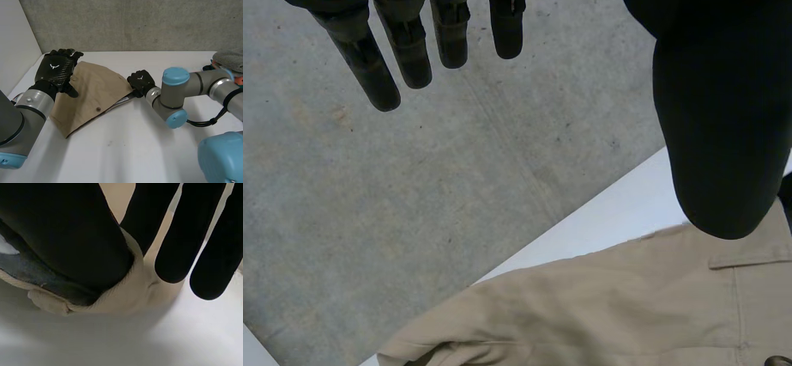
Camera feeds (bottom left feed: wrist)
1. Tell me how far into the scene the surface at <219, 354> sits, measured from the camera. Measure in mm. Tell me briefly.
Along the camera's viewing axis, the surface at <219, 354> is 215 mm out.
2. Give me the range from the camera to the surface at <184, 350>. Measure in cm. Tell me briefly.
The camera sees the surface at <184, 350> at a depth of 19.5 cm.
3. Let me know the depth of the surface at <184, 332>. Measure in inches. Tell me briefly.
In this image, the depth of the surface at <184, 332> is roughly 8.5 in.
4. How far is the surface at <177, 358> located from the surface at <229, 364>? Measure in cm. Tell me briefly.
Between the surface at <177, 358> and the surface at <229, 364>, the distance is 5.2 cm.
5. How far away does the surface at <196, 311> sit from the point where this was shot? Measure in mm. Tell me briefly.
The z-distance from the camera to the surface at <196, 311> is 261 mm.
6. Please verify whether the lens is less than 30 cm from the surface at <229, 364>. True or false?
True
